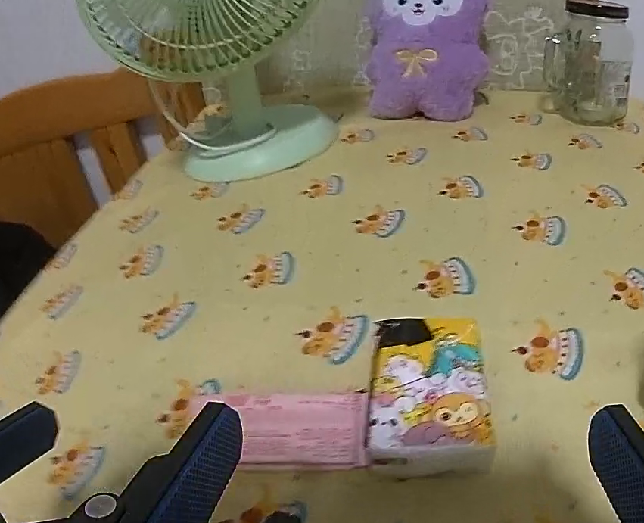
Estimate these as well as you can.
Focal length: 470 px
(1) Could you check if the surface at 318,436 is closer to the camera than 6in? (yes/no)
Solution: No
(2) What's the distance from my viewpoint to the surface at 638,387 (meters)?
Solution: It's roughly 0.182m from the lens.
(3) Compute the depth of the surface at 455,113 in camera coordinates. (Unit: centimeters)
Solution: Maybe 48.2cm.
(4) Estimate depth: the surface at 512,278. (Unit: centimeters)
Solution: Looks like 26.5cm.
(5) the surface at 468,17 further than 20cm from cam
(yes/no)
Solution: Yes
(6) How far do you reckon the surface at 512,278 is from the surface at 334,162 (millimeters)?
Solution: approx 233mm
